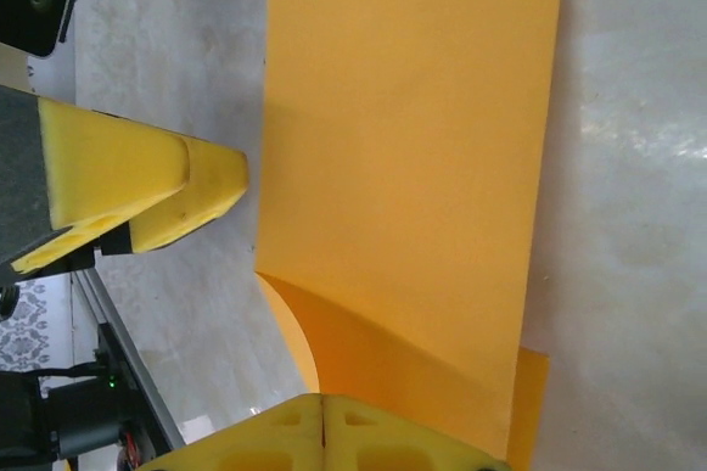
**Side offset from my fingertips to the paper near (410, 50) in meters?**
0.025 m to the right

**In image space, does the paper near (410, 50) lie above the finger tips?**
Yes

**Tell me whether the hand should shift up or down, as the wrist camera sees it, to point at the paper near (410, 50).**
Up

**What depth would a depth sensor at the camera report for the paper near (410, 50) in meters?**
Approx. 0.128 m

